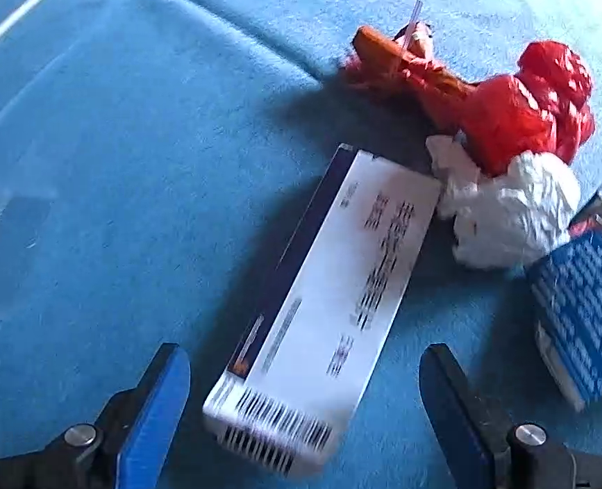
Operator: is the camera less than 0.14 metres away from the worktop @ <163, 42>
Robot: no
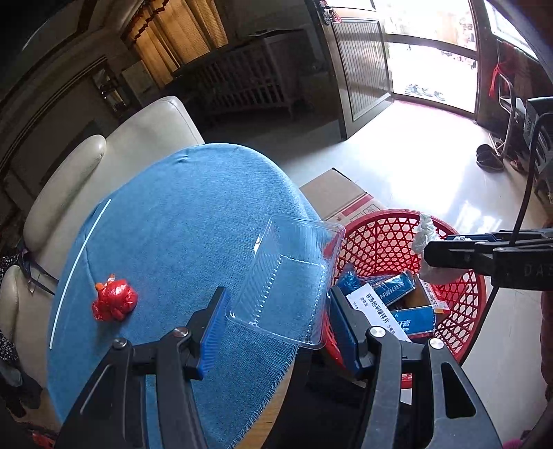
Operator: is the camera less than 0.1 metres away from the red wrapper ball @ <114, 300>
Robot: no
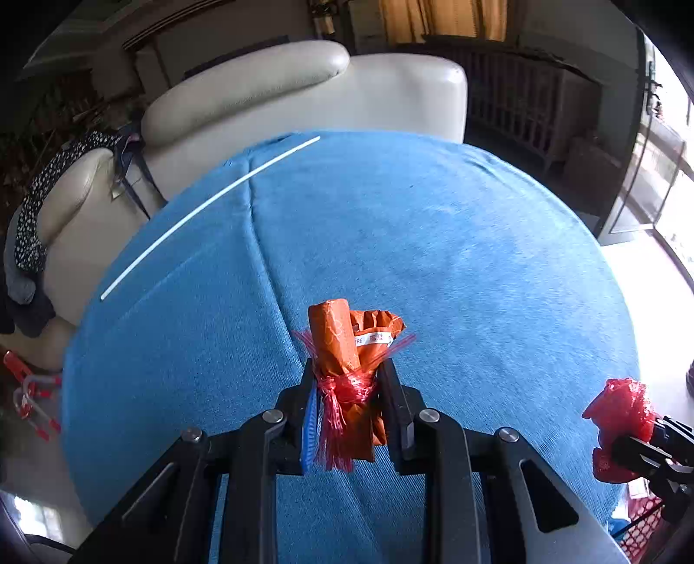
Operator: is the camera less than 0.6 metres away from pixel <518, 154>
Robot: no
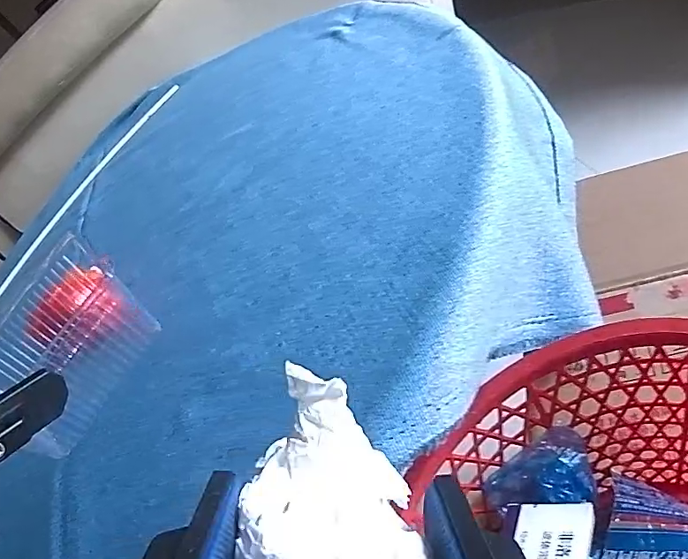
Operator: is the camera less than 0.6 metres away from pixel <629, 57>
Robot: no
